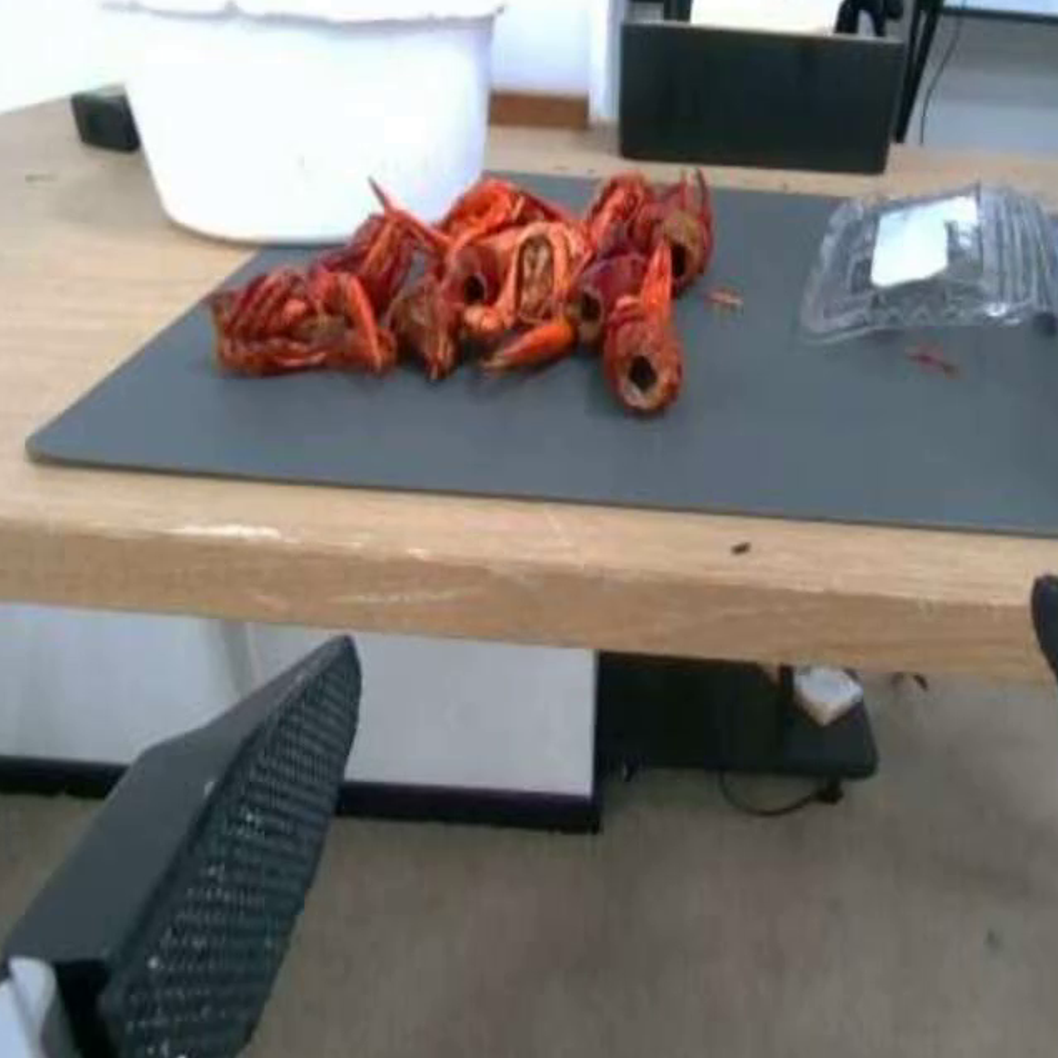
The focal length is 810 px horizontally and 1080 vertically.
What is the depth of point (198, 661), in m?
1.177
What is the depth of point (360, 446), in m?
0.300
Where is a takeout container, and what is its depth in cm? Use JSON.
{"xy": [283, 92], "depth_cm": 40.5}
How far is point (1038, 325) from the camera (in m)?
0.438
